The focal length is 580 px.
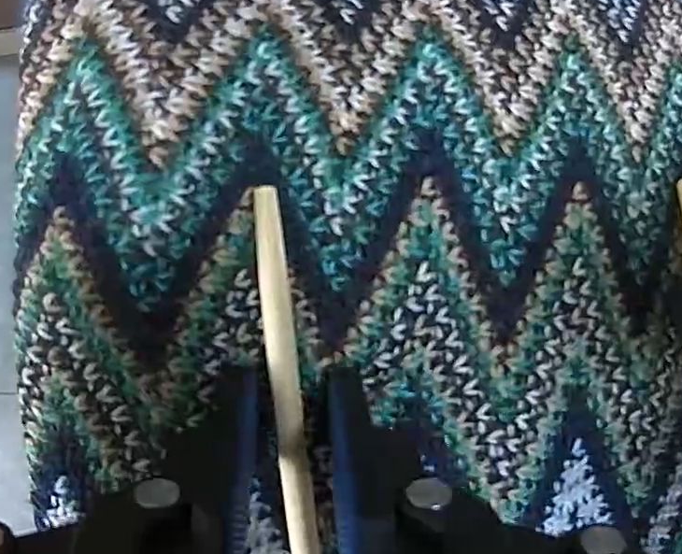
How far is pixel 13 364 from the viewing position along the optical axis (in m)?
0.538

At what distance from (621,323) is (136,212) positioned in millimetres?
121

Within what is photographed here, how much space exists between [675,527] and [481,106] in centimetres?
13.5

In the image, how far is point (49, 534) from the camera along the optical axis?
7.3 centimetres

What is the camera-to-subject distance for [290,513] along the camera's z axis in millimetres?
118

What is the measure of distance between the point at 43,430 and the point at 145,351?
0.098 feet

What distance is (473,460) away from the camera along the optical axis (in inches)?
5.07

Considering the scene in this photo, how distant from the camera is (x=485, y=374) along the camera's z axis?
0.130 m

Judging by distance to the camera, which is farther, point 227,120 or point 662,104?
point 662,104

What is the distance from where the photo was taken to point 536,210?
0.135 meters

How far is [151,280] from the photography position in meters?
0.113

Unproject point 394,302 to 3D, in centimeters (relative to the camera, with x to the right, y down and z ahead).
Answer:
(1.2, 0.6, 12.7)

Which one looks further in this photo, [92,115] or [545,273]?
[545,273]

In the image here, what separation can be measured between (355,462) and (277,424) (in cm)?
3.2

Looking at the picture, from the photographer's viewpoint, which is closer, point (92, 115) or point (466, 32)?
point (92, 115)

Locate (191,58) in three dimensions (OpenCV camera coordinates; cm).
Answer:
(-3.2, -4.7, 11.5)

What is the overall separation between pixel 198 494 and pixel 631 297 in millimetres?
117

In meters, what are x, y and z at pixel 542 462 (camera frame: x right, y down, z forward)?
(0.050, 0.047, 0.132)

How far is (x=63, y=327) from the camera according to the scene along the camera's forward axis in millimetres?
109

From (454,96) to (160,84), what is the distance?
0.226 feet

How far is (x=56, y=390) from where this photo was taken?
10.9 cm
